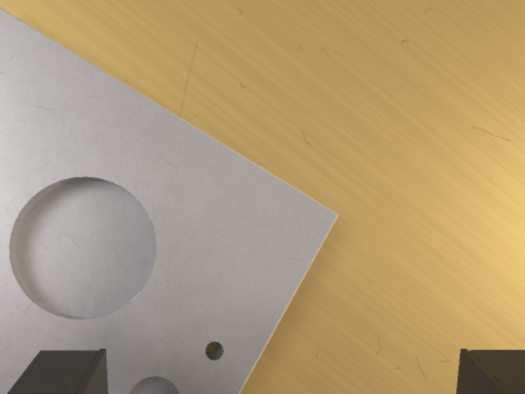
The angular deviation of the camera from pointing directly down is 13 deg.
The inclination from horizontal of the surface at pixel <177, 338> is 0 deg.
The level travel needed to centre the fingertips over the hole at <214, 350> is 1.1 cm.
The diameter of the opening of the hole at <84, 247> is 3.5 cm.
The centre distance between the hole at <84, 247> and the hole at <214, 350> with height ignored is 4.1 cm.
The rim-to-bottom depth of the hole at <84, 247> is 0.6 cm.
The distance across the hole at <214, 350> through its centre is 0.5 cm.
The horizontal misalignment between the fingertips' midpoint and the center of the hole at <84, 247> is 5.1 cm.
